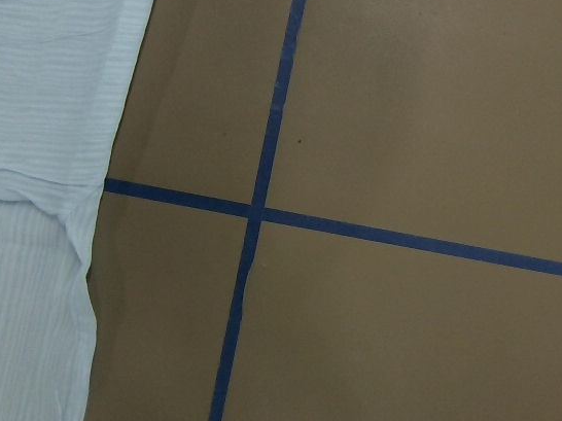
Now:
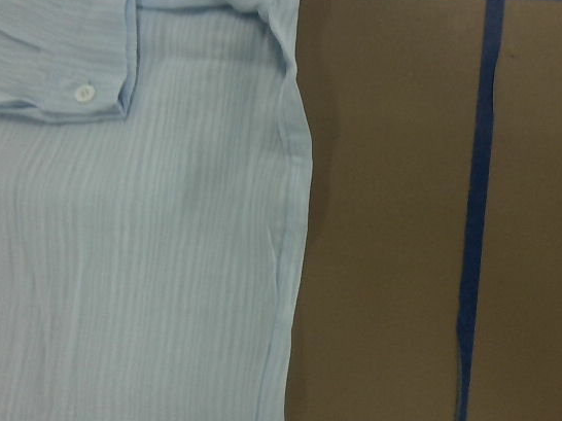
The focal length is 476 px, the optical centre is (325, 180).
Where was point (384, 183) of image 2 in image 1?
[155, 357]
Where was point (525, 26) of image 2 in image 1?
[273, 245]
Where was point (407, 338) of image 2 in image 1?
out of view
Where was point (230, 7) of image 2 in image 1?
[36, 207]
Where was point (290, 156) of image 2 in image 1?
[79, 332]
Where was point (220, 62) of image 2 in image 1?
[29, 247]
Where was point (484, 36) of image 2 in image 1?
[242, 249]
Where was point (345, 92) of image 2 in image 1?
[130, 281]
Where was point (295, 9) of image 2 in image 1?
[93, 213]
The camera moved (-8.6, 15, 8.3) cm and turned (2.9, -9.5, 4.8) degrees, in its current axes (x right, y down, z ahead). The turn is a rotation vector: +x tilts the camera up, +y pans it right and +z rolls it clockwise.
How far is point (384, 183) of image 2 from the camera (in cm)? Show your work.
Match in image 1: (155, 357)
Lens distortion: small
With the camera's turn undone = (155, 357) rotated by (-2.9, 9.5, -4.8) degrees = (253, 387)
Disparity in y = 387 − 183 = 204 px
Pixels from centre = 387 − 180 = 207 px
Depth = (focal length × move down − pixels from centre × move ahead) ÷ disparity = (476 × 15 − 207 × 8.3) ÷ 204 = (7140 − 1718.1) ÷ 204 = 5421.9 ÷ 204 = 26.6 cm
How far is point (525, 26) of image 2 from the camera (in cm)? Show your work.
Match in image 1: (273, 245)
Lens distortion: small
With the camera's turn undone = (273, 245) rotated by (-2.9, 9.5, -4.8) degrees = (359, 270)
Disparity in y = 270 − 26 = 244 px
Pixels from centre = 270 − 180 = 90 px
Depth = (focal length × move down − pixels from centre × move ahead) ÷ disparity = (476 × 15 − 90 × 8.3) ÷ 244 = (7140 − 747) ÷ 244 = 6393 ÷ 244 = 26.2 cm
